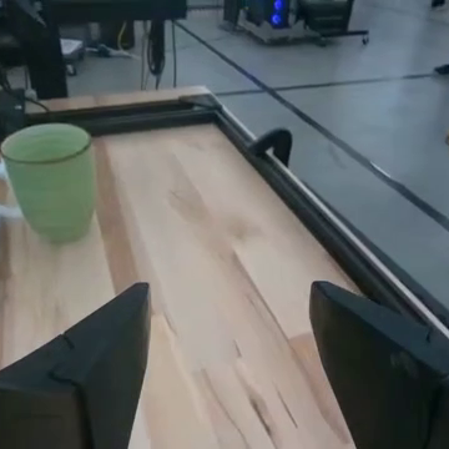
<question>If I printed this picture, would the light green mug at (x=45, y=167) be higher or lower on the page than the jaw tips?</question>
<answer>The light green mug at (x=45, y=167) is higher in the picture.</answer>
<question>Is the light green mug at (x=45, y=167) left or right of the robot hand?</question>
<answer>Left, no doubt.</answer>
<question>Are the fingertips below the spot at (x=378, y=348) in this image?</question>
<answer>No.</answer>
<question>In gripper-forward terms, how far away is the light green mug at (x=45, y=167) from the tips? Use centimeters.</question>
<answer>I'd say 26.4 centimetres.</answer>
